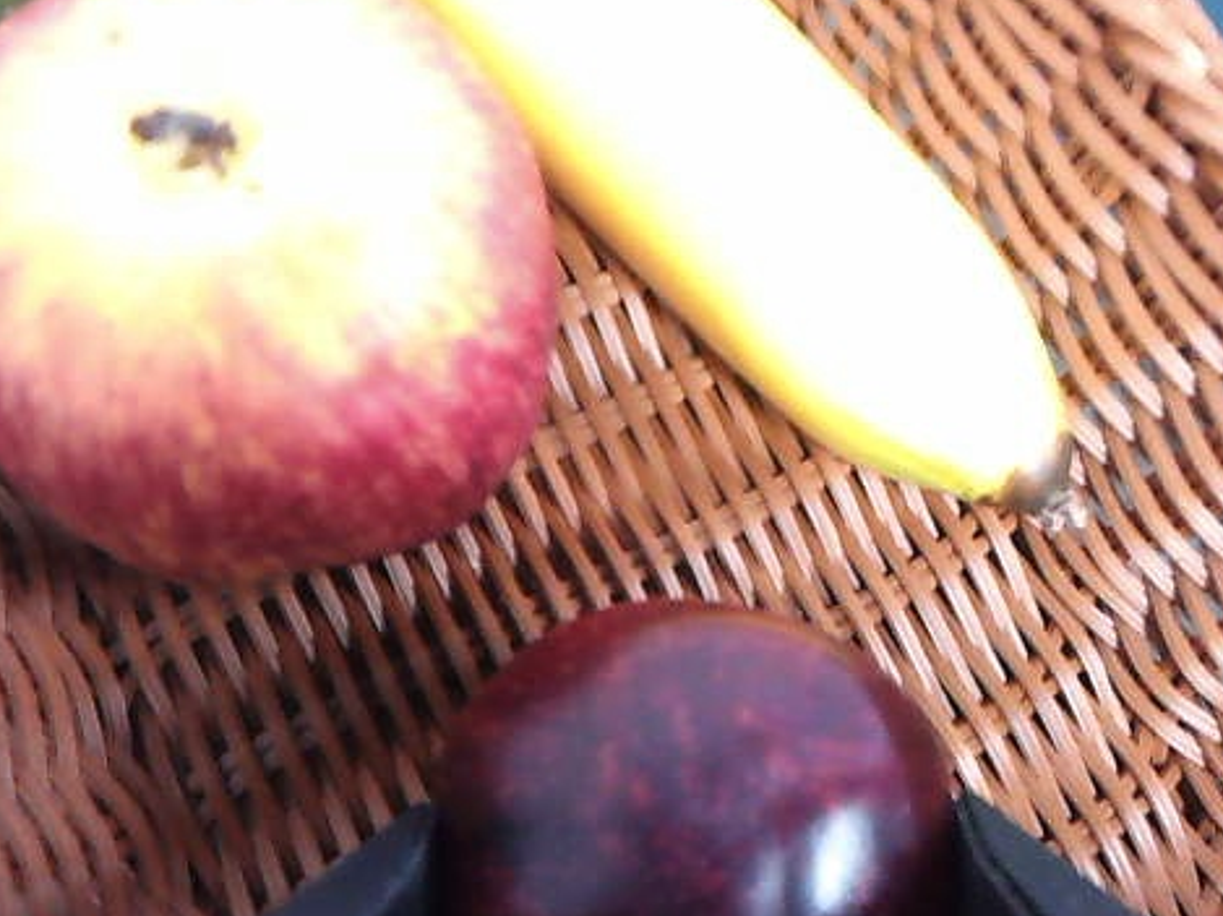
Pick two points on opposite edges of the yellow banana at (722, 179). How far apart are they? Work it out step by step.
Actual size ≈ 3.9 cm
Opposite edges: (629, 268), (837, 70)
Size in the image = √((837 - 629)² + (268 - 70)²) = 287 px
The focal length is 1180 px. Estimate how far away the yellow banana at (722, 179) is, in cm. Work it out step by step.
Distance = focal length · actual size / size in the image = 1180 · 3.9 / 287 = 16.0 cm
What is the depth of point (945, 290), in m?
0.15
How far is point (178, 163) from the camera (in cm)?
11.6
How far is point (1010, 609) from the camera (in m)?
0.18
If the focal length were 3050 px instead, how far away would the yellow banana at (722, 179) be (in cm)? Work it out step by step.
Distance = focal length · actual size / size in the image = 3050 · 3.9 / 287 = 41.4 cm
